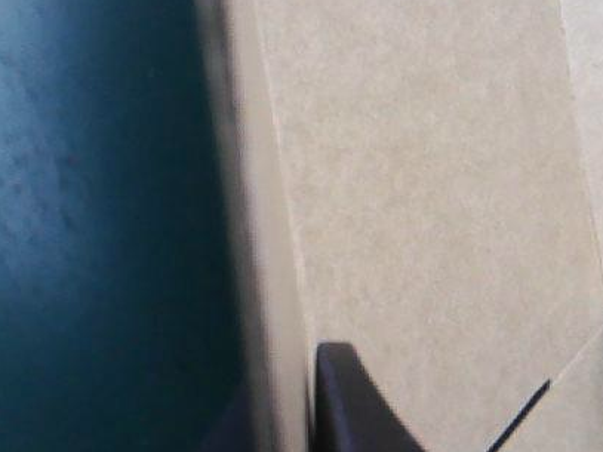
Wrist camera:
1. what's the real distance the spot at pixel [211, 128] to the spot at pixel [65, 319]
Answer in m.
The straight-line distance between the spot at pixel [211, 128] and the spot at pixel [65, 319] is 0.084 m.
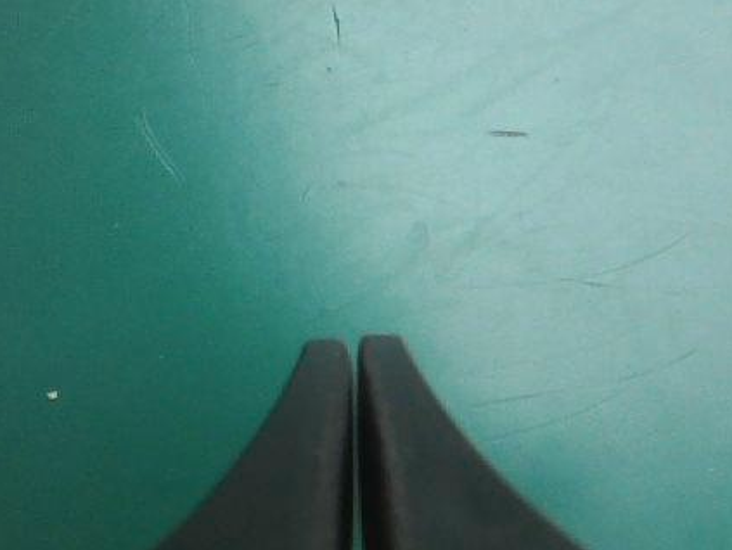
2. what's the real distance the spot at pixel [281, 80] to the spot at pixel [147, 267]
Answer in m.
The straight-line distance between the spot at pixel [281, 80] and the spot at pixel [147, 267] is 0.056 m.
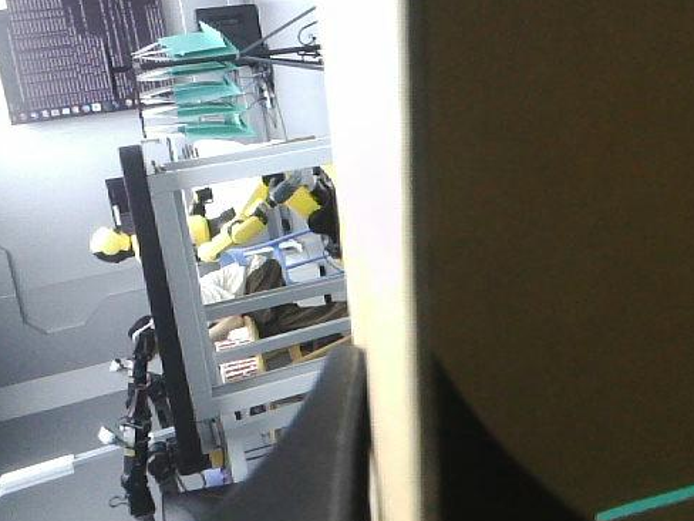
3. what's the real distance the spot at pixel [44, 301] to the spot at pixel [19, 145]
Answer in m.
The straight-line distance between the spot at pixel [44, 301] and the spot at pixel [19, 145] is 1.007 m.
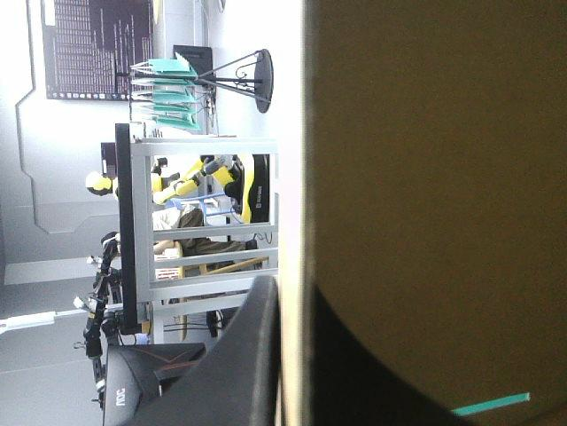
4. what's the real distance the spot at pixel [54, 58] to the spot at pixel [166, 41]
Answer in m.
The straight-line distance between the spot at pixel [54, 58] and the spot at pixel [166, 41] is 1.042 m.
